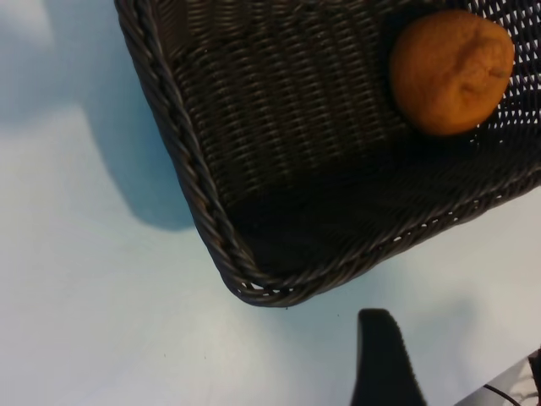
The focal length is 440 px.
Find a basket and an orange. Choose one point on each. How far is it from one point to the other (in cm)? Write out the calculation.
Basket: at (308, 181), depth ≈ 31.3 cm
Orange: at (451, 58), depth ≈ 30.0 cm
Difference in the image plane ≈ 12.7 cm
Depth difference = 31.3 - 30.0 = 1.3 cm
Distance = √(difference in the image plane² + depth difference²) = √(12.7² + 1.3²) = 12.8 cm
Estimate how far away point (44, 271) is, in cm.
27.1
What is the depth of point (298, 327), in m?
0.34
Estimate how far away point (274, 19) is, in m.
0.30
